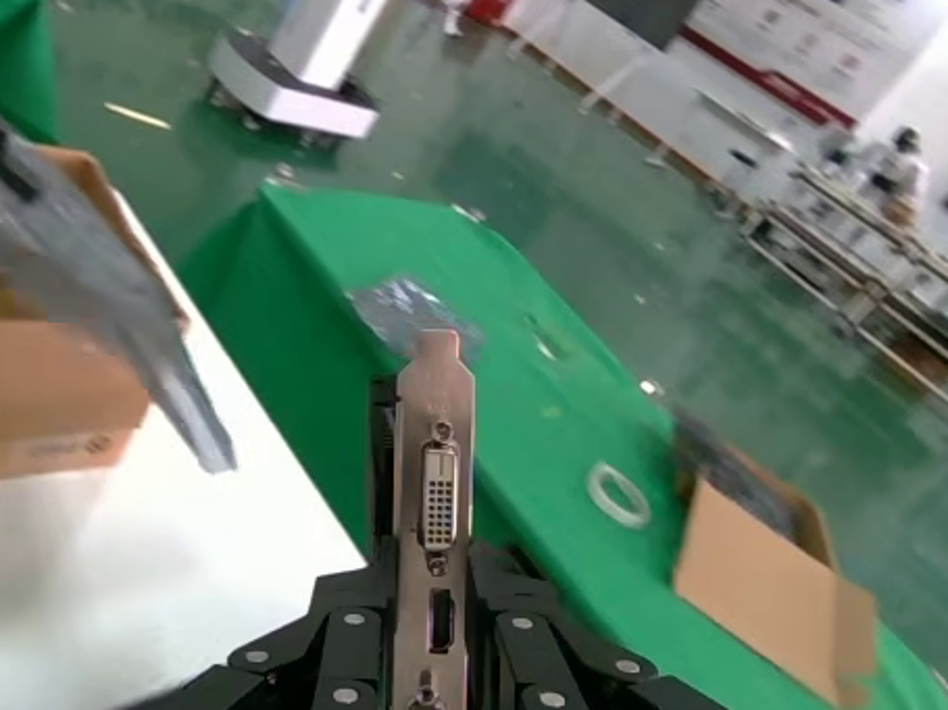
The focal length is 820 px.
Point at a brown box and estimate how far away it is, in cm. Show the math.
Position in the image: (771, 590)
Endpoints: (690, 508), (873, 639)
Size in pixels = √((873 - 690)² + (639 - 508)²) = 225 px
True size ≈ 28.9 cm
Depth = focal length · true size / size in pixels = 820 · 28.9 / 225 = 105.3 cm
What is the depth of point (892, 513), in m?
3.580
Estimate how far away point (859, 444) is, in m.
4.098
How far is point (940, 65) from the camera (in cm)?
594.9
